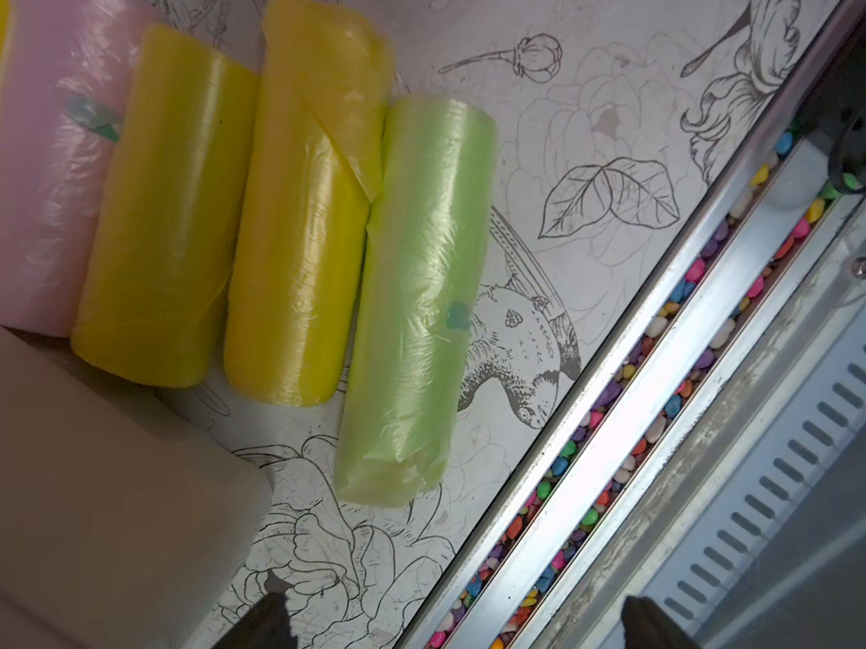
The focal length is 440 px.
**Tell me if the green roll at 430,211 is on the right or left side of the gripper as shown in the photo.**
left

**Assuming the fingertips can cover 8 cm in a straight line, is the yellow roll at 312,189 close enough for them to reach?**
No

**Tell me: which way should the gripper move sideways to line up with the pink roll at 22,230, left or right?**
left

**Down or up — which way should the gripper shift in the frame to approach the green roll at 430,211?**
up

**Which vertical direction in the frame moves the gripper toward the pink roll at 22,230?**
up

